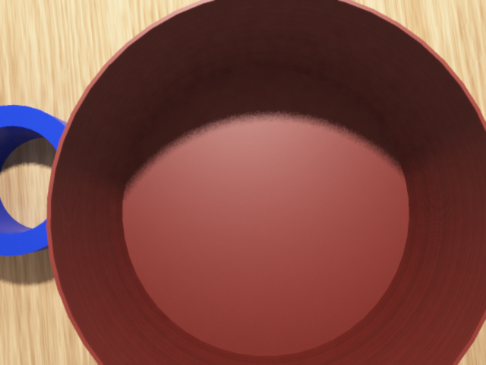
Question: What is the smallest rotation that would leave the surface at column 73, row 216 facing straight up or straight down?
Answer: 89 deg

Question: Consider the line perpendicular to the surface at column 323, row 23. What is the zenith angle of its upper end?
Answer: 89 deg

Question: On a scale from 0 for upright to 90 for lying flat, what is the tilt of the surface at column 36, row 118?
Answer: 90 deg

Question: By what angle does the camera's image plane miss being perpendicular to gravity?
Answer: 3 deg

